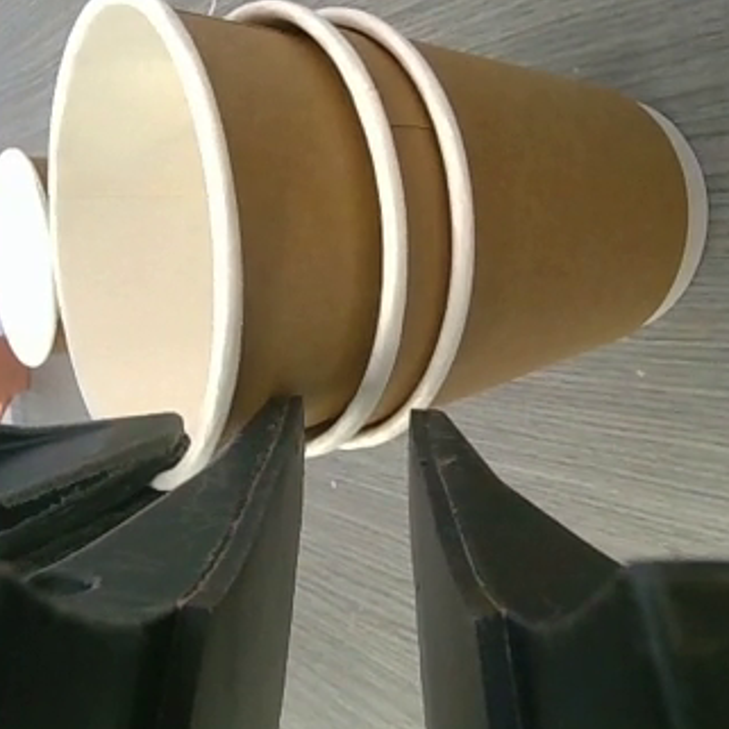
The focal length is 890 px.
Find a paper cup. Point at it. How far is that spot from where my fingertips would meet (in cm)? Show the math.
Where the fingertips would meet: pixel (352, 431), depth ≈ 14.9 cm
Paper cup: pixel (19, 244), depth ≈ 36.3 cm
Forward = object depth - fingertip depth = 36.3 - 14.9 = 21.4 cm
Right of the fingertips ≈ -14.0 cm
Down from the fingertips ≈ -5.1 cm
Total distance = √(forward² + right² + down²) = √(21.4² + (-14.0)² + (-5.1)²) = 26.1 cm
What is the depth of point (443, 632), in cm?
8.3
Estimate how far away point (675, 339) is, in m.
0.22
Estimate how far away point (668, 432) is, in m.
0.23
